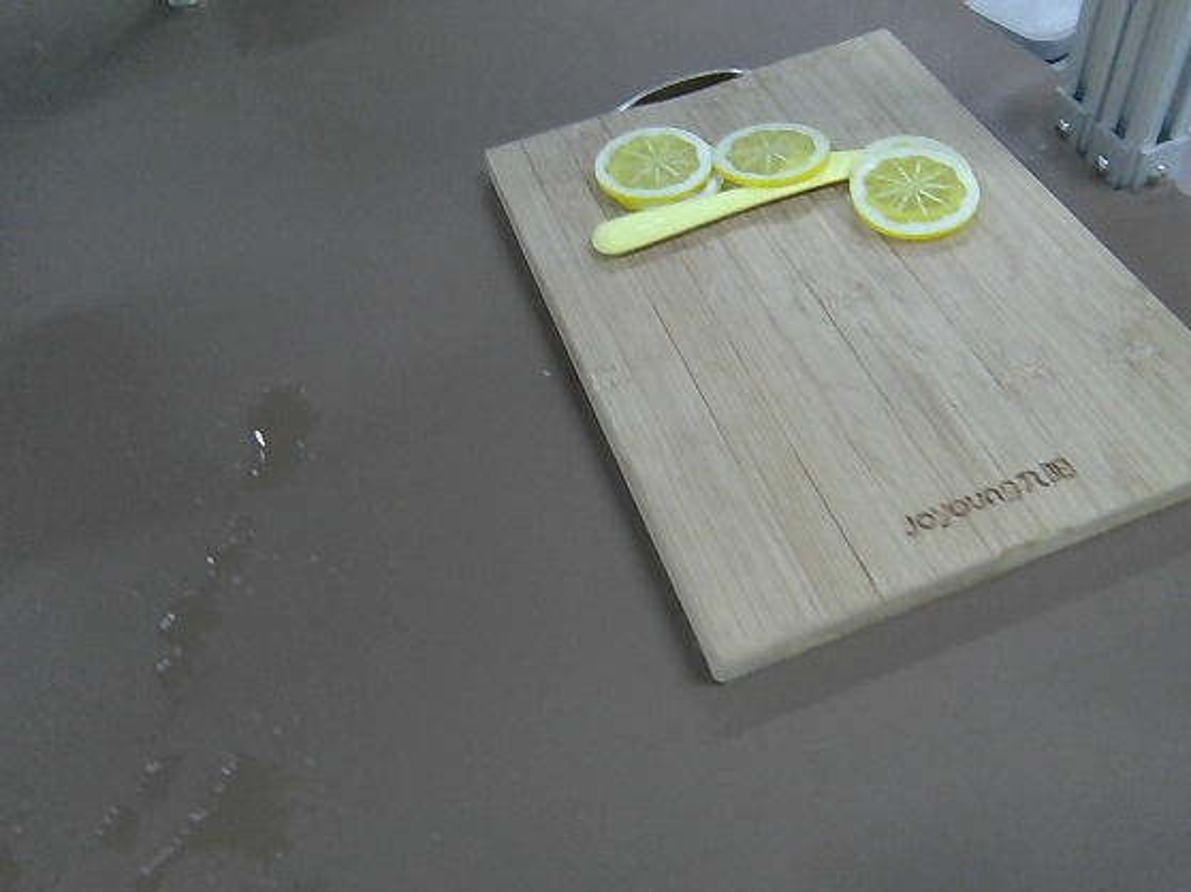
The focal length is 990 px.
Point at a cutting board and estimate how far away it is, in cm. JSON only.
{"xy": [854, 406], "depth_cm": 40.1}
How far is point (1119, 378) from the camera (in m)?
0.40
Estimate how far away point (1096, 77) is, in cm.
47.1
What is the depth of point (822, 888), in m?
0.31
